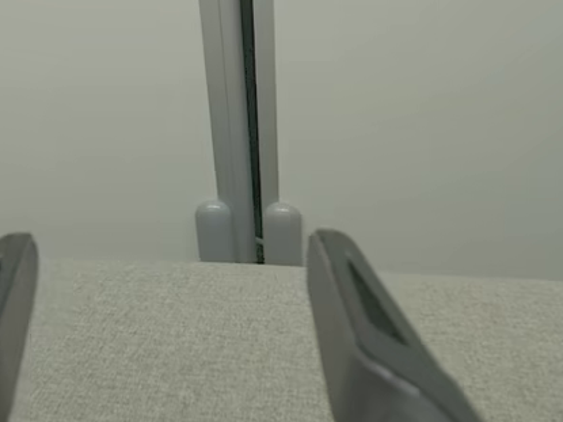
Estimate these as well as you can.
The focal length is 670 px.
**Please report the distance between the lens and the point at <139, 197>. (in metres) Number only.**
0.711

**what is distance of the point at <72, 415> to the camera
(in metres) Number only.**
0.252

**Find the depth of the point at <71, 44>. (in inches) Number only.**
24.9

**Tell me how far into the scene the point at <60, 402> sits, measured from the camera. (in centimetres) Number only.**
25.9

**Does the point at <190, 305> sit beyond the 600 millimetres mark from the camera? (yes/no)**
No.

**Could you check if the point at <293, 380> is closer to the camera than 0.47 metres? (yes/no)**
Yes.

